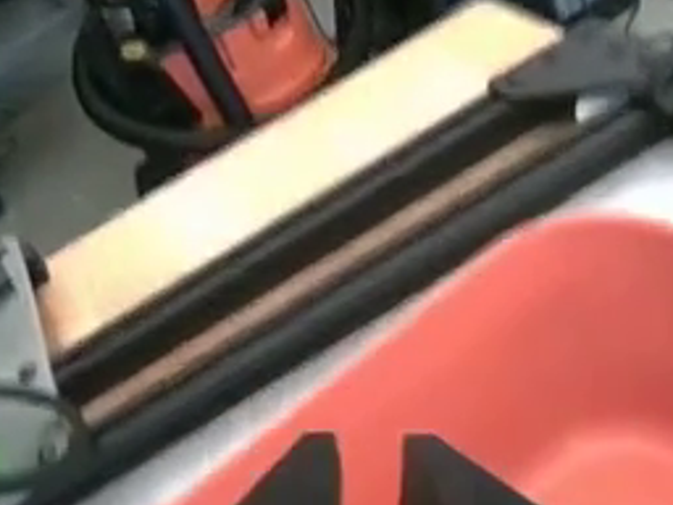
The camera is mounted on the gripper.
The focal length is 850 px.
(1) What's the distance to point (x=114, y=174) from the camera position? Roughly is fine.
Solution: Roughly 225 centimetres.
(2) How far away from the viewer does point (x=503, y=495) sit? Roughly is fine.
Solution: Roughly 9 centimetres.
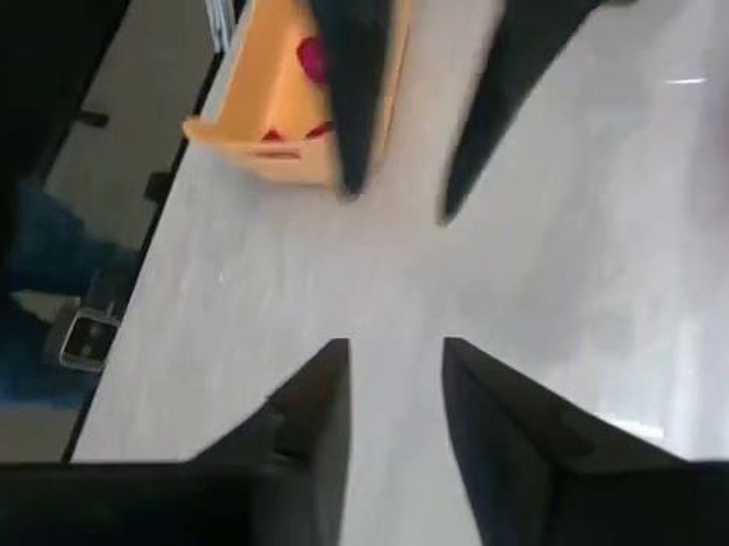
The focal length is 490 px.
(3) What's the distance to point (x=603, y=49) from the camera position? Roughly is fine.
Solution: Roughly 35 centimetres.
(4) How far away from the viewer does point (x=213, y=513) sit? Roughly is fine.
Solution: Roughly 4 centimetres.
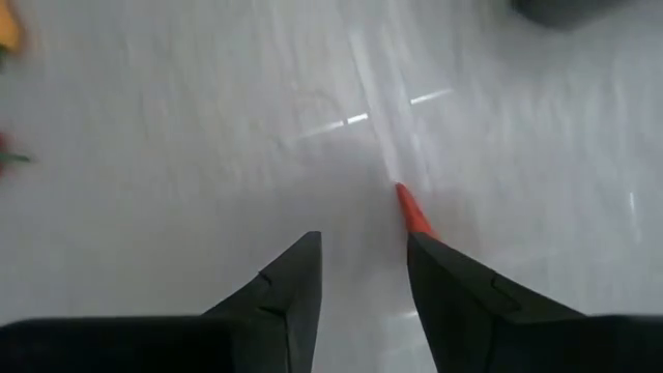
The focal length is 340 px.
(5) What's the distance to point (x=571, y=134) from the camera position? Roughly is fine.
Solution: Roughly 15 centimetres.
(6) How far away from the viewer does point (x=607, y=246) sit? Roughly is fine.
Solution: Roughly 15 centimetres.
